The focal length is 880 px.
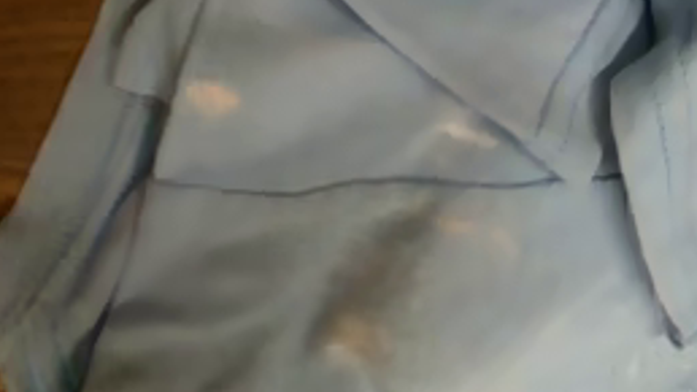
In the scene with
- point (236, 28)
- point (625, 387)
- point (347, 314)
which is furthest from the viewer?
point (625, 387)

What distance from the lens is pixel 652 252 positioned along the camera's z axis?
8.01 inches

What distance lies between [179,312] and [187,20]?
72 millimetres

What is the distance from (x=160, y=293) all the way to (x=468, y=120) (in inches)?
3.31

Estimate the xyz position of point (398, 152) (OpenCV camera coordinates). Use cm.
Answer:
(1.0, -0.9, 19.1)

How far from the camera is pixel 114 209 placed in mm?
210

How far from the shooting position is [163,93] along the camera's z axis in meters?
0.20

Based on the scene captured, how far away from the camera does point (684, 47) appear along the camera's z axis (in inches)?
7.14

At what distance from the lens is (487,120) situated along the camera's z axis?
0.617 ft

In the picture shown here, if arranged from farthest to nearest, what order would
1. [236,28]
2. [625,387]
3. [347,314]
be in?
[625,387] → [347,314] → [236,28]

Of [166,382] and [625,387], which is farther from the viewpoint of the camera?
[625,387]

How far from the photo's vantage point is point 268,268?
207 millimetres

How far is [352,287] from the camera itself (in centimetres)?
20.5

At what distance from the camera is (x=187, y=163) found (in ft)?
0.63

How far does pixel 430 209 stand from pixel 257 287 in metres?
0.05

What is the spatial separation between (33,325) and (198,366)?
0.135 ft

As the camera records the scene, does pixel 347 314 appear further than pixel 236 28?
Yes

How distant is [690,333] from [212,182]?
121 millimetres

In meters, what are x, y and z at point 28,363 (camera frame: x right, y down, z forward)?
(-0.078, 0.041, 0.210)

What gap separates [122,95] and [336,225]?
0.196 feet

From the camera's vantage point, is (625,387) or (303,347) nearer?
(303,347)

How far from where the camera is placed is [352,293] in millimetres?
205

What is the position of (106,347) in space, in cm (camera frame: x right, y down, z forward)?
(-5.9, 3.7, 21.1)
